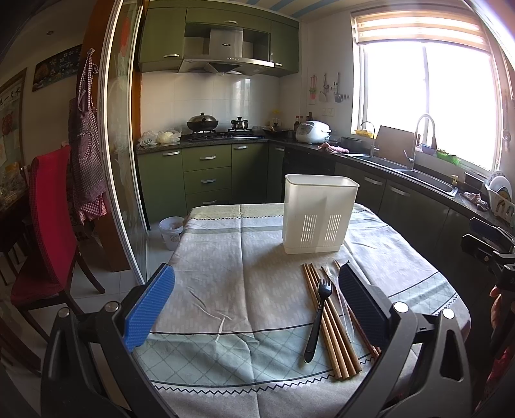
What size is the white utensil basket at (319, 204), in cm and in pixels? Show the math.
Actual size: about 16.4 cm
Edge pixels: (318, 252), (322, 175)
Apparent size = sqrt((322 - 318)^2 + (252 - 175)^2) = 77 px
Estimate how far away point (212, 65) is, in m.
1.576
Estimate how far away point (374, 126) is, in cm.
147.5
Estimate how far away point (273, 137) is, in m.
1.971
